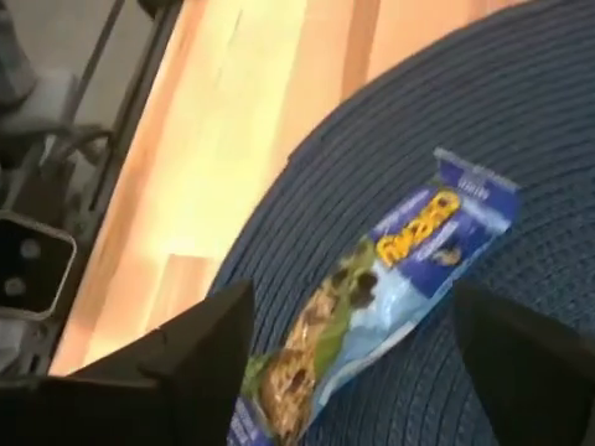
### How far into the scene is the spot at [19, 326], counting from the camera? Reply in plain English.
About 200 mm from the camera.

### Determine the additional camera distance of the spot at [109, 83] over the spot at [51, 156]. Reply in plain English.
54 mm farther.

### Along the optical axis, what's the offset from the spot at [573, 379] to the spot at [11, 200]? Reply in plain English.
137 mm farther.

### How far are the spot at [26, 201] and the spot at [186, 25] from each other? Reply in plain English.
I get 159 mm.

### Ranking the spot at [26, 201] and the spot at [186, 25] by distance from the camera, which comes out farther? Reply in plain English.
The spot at [186, 25].

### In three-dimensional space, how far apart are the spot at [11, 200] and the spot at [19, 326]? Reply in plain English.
They're about 61 mm apart.

